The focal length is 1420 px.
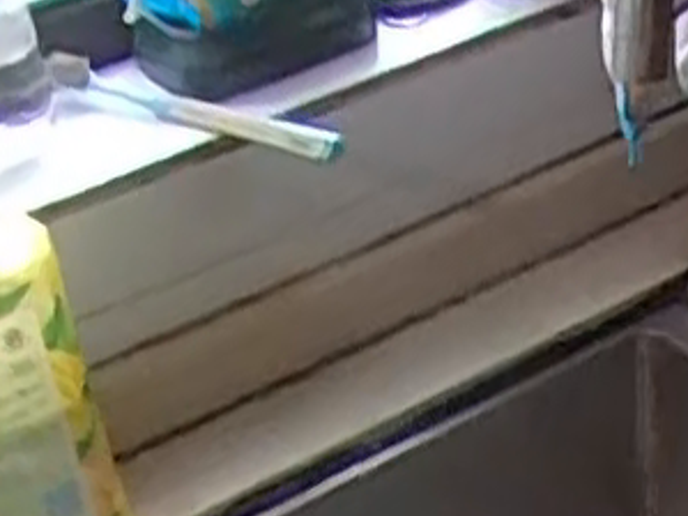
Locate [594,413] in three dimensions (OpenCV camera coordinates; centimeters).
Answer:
(15.2, 9.4, 85.8)

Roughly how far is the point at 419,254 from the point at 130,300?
175mm

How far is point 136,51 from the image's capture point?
2.546 ft

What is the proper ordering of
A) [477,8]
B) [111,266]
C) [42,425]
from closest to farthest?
[42,425] → [111,266] → [477,8]

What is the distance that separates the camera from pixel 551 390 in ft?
2.73

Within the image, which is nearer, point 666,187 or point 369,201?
point 369,201

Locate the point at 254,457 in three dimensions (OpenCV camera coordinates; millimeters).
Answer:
(-53, 117, 835)

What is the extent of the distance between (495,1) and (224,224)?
0.724ft

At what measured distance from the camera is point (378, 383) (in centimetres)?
87.4

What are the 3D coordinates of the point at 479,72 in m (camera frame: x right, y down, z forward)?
(0.075, -0.102, 0.785)

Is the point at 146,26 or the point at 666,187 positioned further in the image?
the point at 666,187

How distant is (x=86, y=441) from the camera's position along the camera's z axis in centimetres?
67.1

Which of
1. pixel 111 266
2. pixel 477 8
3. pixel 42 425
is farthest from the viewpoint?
pixel 477 8

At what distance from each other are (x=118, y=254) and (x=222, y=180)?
0.242 feet

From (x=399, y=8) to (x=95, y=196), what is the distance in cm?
24.2

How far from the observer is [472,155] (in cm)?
84.2

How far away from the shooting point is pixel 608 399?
857 mm

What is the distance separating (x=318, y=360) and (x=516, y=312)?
5.78 inches

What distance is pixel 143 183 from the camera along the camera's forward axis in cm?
72.8

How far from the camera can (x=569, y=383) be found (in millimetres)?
835

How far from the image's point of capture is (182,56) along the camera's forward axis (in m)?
0.77

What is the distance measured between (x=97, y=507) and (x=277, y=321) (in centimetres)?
17.6

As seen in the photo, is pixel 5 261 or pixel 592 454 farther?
pixel 592 454
